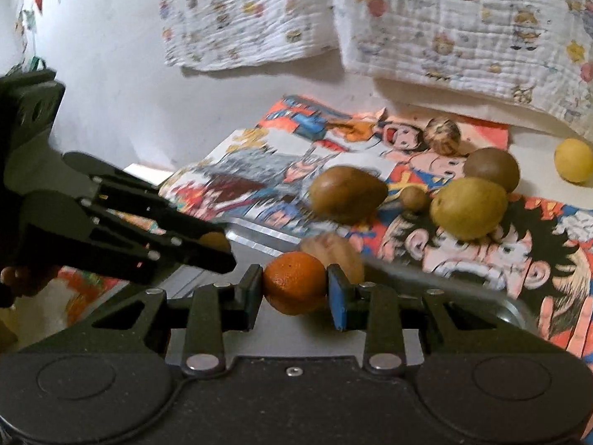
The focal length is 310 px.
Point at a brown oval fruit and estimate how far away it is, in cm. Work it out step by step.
Position in the image: (345, 194)
Edge pixels: (311, 183), (378, 206)
Size in pixels = sqrt((378 - 311)**2 + (206 - 183)**2) = 71 px
Physical size ~ 6.5 cm
Depth = focal length * physical size / size in pixels = 310 * 6.5 / 71 = 28.4 cm
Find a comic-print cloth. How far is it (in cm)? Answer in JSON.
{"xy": [500, 4], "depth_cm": 27.6}
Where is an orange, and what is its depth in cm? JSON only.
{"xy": [294, 279], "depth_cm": 12.2}
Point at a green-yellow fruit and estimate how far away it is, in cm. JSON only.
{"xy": [470, 206], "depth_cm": 22.0}
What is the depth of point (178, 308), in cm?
8.8
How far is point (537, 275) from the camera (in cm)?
19.1
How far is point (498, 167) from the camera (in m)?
0.27
